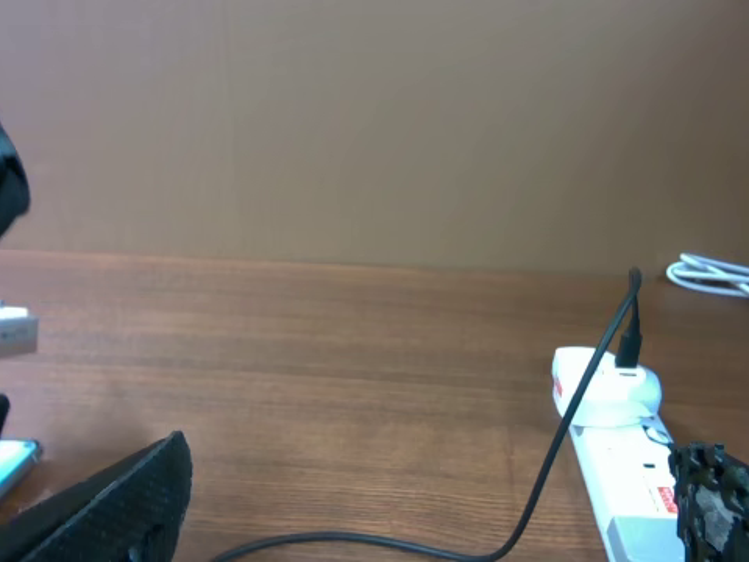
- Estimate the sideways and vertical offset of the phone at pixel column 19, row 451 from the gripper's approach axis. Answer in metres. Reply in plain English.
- Aligning the claw with the phone at pixel column 19, row 451 in the gripper's own frame takes 0.267 m to the left and 0.162 m down.
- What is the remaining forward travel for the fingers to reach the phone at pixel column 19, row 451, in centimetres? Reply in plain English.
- Along the gripper's pointing direction, the phone at pixel column 19, row 451 lies ahead of the fingertips by 17.2 cm.
